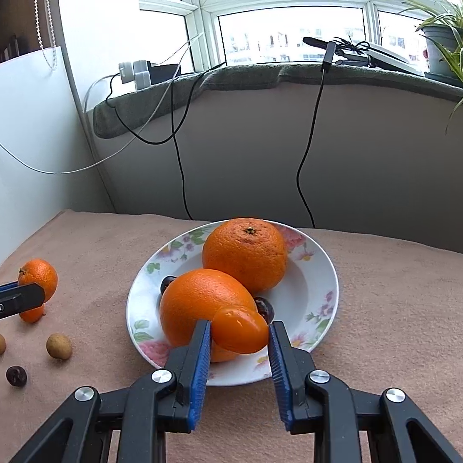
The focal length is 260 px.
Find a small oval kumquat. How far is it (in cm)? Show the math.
Position in the image: (238, 329)
Edge pixels: (212, 328), (268, 331)
Apparent span = √((268 - 212)² + (331 - 328)²) = 56 px
True span ≈ 2.6 cm
Depth = focal length · true span / apparent span = 260 · 2.6 / 56 = 12.1 cm
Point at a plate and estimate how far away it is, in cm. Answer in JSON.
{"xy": [321, 269], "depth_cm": 21.3}
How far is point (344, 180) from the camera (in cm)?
37.2
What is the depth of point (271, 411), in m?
0.157
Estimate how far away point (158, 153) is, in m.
0.459
